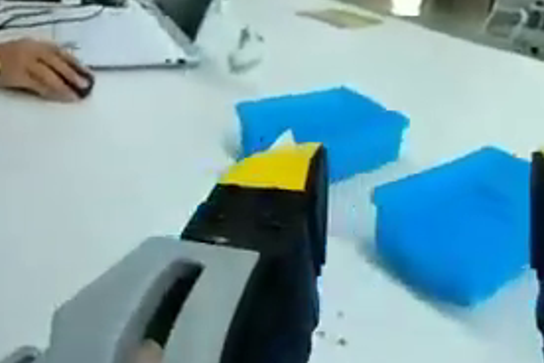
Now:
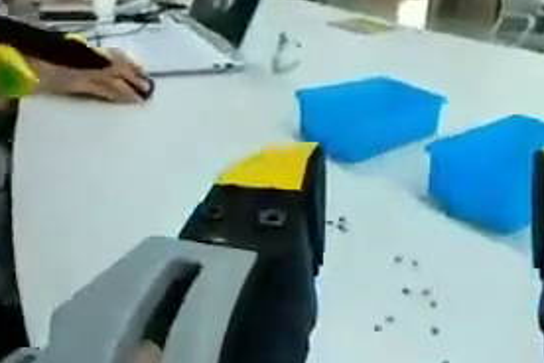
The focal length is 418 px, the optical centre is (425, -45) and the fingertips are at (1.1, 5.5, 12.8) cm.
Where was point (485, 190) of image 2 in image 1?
[445, 245]
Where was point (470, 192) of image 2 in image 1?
[425, 249]
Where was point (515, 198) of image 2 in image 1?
[478, 256]
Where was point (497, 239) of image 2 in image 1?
[451, 309]
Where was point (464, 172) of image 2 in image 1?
[419, 224]
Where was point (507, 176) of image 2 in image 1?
[472, 224]
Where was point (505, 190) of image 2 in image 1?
[468, 243]
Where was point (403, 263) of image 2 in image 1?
[344, 318]
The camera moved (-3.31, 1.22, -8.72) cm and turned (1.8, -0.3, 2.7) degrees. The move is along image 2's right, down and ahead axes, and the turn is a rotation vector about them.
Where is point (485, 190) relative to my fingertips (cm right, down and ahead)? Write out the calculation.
Same point in image 1: (445, 245)
Lens distortion: too large to triangulate
Depth by eye ≈ 32.1 cm
Right of the camera ≈ 5.2 cm
Down from the camera ≈ 20.5 cm
From the fingertips = (right, down, depth) - fingertips = (5.2, 20.5, 32.1) - (1.1, 5.5, 12.8) = (4.1, 15.0, 19.3) cm
Would closing now pinch that exact spot? no
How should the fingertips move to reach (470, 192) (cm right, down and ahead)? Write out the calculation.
Same point in image 1: (425, 249)
Lens distortion: too large to triangulate
Depth by eye ≈ 33.1 cm
Right of the camera ≈ 4.0 cm
Down from the camera ≈ 21.3 cm
From the fingertips = (right, down, depth) - fingertips = (4.0, 21.3, 33.1) - (1.1, 5.5, 12.8) = (2.9, 15.8, 20.3) cm
Would closing now pinch that exact spot? no
